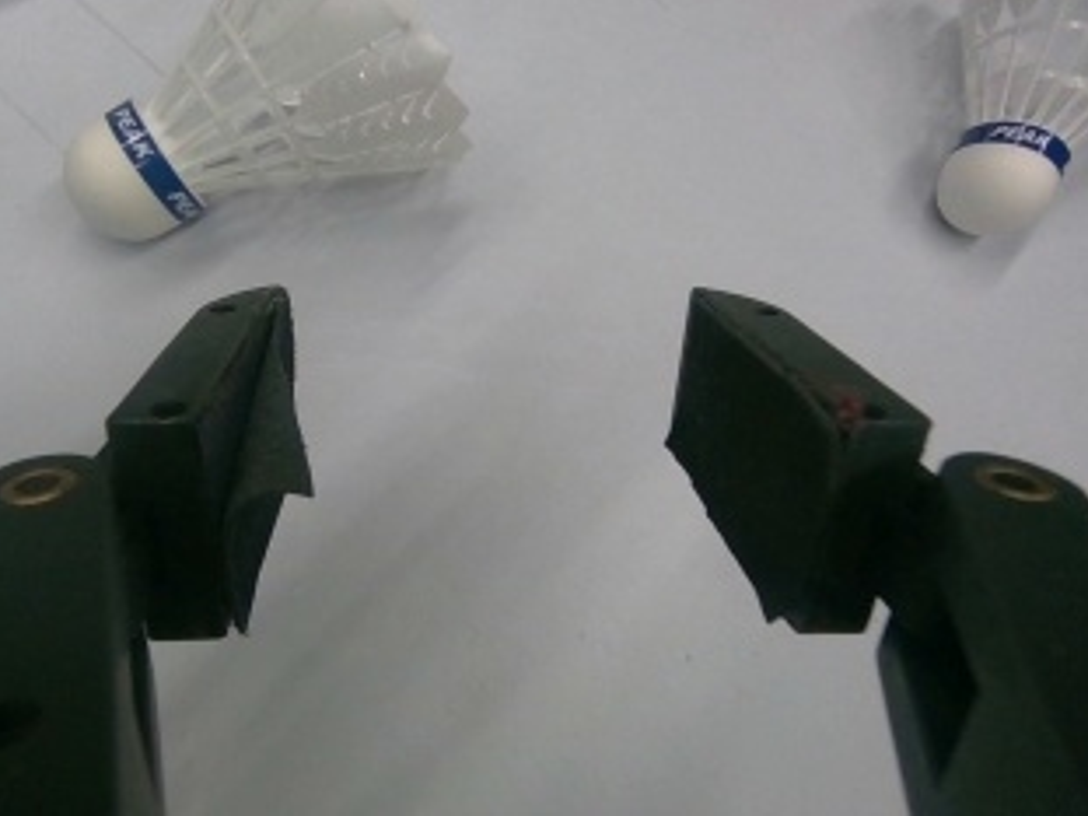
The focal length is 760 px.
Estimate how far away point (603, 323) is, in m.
0.180
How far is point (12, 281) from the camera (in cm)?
16.2
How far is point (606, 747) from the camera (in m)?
0.151
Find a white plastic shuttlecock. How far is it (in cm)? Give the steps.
Position in the image: (302, 99)
Edges: (83, 135), (439, 45)
Apparent size = sqrt((439 - 83)^2 + (135 - 45)^2) = 367 px
True size ≈ 7.4 cm
Distance = focal length * true size / apparent size = 760 * 7.4 / 367 = 15.3 cm
